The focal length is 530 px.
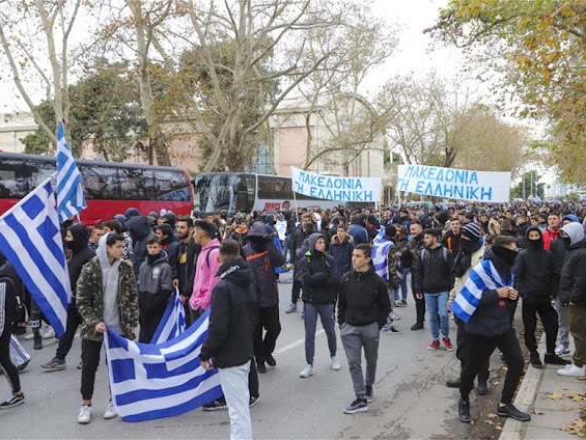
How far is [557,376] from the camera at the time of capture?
19.5 ft

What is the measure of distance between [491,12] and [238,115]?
573 inches

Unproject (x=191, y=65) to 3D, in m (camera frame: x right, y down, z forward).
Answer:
(-4.12, -6.25, 21.39)

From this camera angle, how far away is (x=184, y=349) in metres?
5.09

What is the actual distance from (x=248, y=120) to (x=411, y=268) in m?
31.5

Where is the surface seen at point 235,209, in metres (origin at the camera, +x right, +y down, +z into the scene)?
(-2.92, -0.56, 27.04)

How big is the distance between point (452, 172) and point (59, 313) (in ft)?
39.9

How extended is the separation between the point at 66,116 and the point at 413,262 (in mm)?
16930

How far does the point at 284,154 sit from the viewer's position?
52435 millimetres

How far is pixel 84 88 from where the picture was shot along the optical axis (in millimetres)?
27655

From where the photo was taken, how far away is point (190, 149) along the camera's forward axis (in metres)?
47.8

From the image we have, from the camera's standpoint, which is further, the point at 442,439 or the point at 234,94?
the point at 234,94

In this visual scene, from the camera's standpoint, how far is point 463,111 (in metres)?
41.0

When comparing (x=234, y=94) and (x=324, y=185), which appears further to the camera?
(x=234, y=94)

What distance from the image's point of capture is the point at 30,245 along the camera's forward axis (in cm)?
524

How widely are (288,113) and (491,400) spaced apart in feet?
112

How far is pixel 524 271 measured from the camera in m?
6.30

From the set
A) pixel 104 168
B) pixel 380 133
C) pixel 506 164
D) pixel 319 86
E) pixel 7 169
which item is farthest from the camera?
pixel 506 164

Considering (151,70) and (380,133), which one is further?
(380,133)

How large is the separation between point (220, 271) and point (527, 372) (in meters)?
4.06

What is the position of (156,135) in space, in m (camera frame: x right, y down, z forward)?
(-5.55, -3.43, 21.45)

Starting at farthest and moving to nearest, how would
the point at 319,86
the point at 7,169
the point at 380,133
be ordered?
1. the point at 380,133
2. the point at 319,86
3. the point at 7,169

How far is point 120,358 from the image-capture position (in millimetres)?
4906
